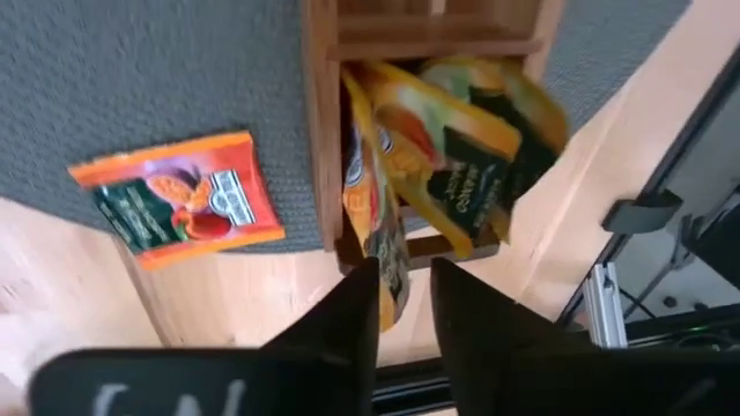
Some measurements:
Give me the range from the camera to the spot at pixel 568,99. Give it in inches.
The depth is 7.8 in.
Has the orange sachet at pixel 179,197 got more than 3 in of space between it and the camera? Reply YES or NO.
YES
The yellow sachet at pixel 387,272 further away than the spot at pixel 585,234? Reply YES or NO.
NO
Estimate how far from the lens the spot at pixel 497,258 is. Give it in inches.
I'd estimate 10.8 in.
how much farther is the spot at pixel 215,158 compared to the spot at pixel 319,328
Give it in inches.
4.1 in.
